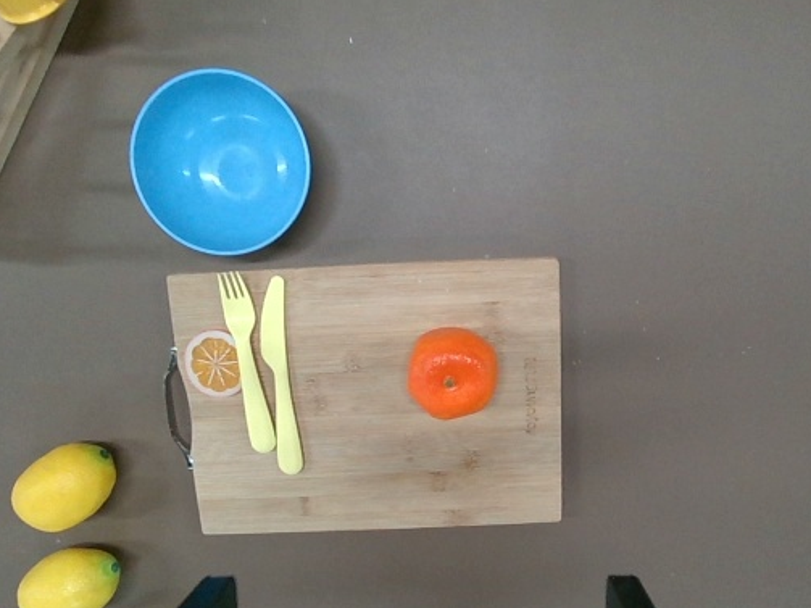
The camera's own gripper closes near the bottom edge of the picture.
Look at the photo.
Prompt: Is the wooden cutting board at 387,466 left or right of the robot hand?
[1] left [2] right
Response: [1] left

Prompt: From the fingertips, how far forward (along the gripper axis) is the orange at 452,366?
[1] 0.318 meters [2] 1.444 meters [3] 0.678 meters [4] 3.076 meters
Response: [1] 0.318 meters

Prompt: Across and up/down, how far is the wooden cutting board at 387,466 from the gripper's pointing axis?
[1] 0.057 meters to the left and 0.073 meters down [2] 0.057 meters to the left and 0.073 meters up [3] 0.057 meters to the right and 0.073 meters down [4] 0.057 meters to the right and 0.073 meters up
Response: [1] 0.057 meters to the left and 0.073 meters down

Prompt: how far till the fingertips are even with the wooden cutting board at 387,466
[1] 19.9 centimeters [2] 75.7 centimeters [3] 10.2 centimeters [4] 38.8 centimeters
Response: [4] 38.8 centimeters

